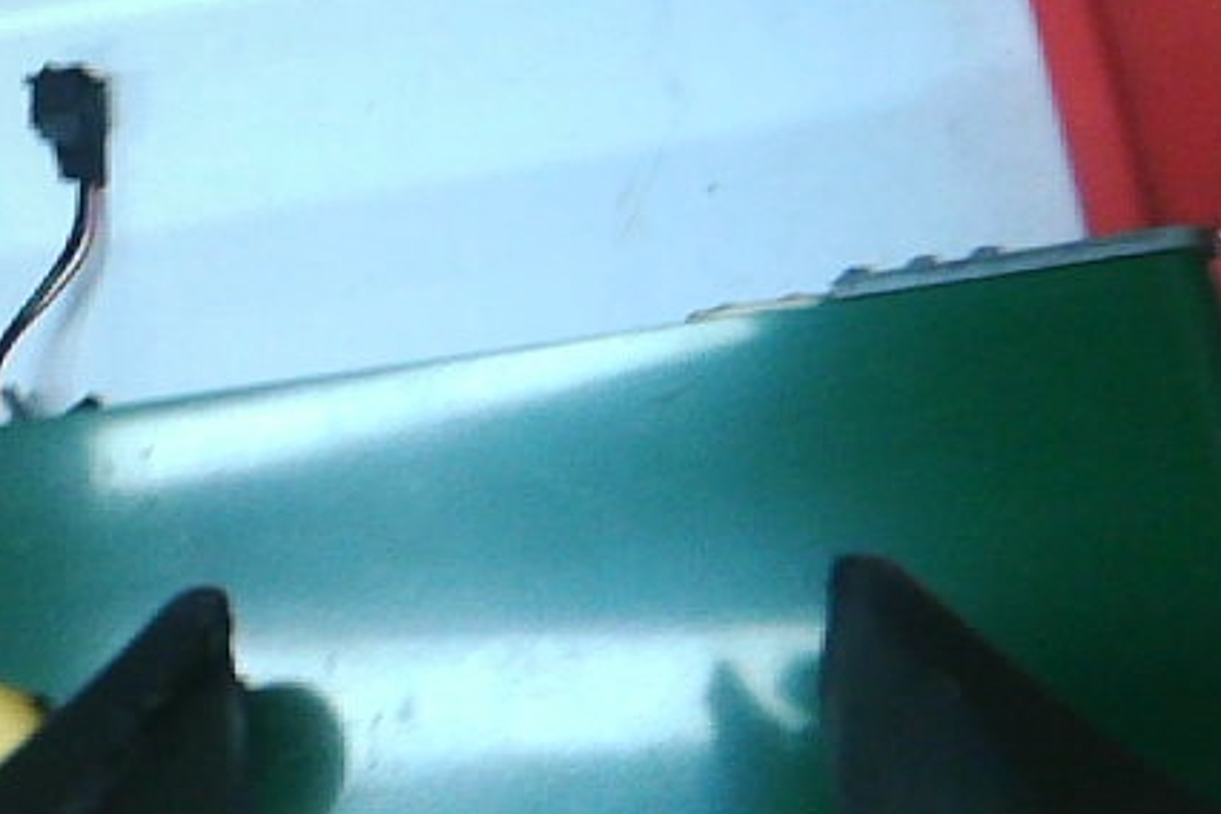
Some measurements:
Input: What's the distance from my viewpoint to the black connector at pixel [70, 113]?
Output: 44 centimeters
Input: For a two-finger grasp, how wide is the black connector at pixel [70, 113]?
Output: 2 centimeters
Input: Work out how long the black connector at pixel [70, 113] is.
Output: 4 centimeters
